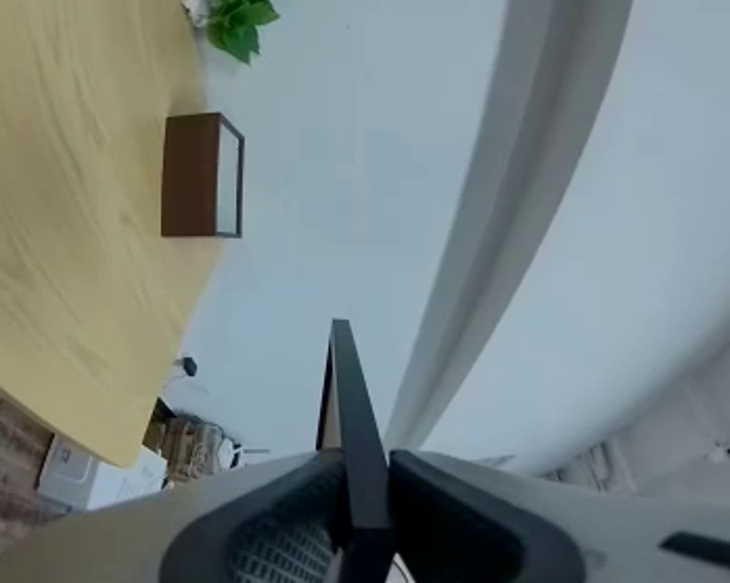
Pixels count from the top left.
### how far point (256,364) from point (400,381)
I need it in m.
0.679 meters.

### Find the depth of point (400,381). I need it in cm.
148.4 centimeters.

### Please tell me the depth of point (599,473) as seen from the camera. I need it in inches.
86.7 inches.

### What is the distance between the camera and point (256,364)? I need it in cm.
132.3 centimeters.

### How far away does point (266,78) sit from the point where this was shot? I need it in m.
0.591 meters.

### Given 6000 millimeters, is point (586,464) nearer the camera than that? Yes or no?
Yes.

